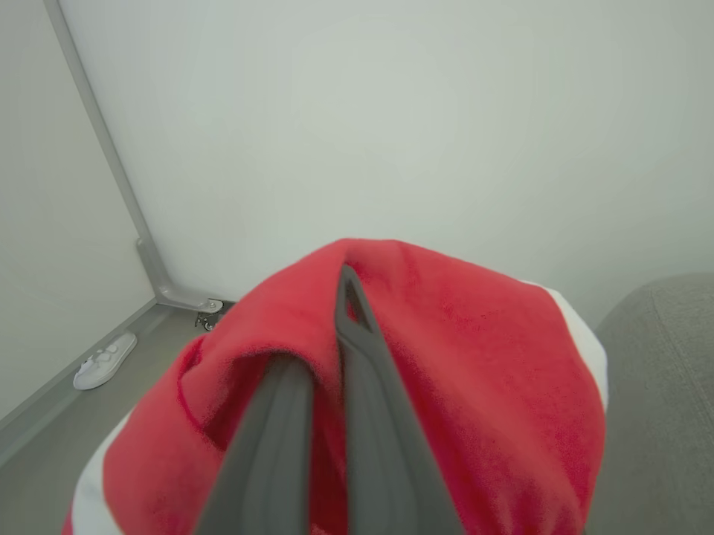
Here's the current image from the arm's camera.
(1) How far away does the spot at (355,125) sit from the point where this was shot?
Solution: 61 centimeters
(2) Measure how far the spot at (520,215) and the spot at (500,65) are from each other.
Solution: 22 centimeters
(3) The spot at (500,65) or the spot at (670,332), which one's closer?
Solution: The spot at (670,332)
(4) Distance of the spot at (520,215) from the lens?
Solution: 62 centimeters
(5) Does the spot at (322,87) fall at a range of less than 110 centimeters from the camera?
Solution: Yes
